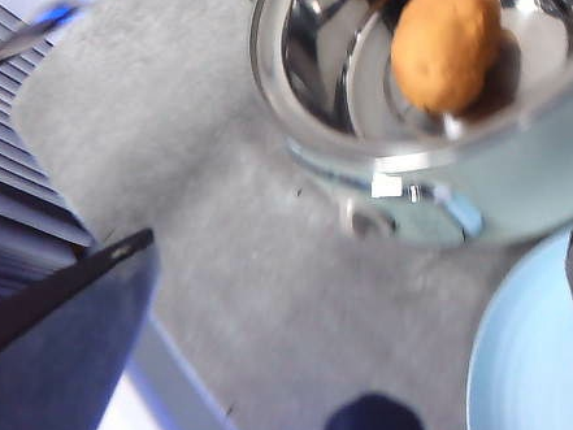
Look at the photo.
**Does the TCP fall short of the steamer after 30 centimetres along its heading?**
nope

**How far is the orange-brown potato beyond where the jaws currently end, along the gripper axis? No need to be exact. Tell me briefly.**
23 centimetres more.

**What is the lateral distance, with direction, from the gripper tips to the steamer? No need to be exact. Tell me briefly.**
About 9 centimetres right, I think.

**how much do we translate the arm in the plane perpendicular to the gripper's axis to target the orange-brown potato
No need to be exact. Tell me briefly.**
Shift 5 centimetres right and 0 centimetres up.

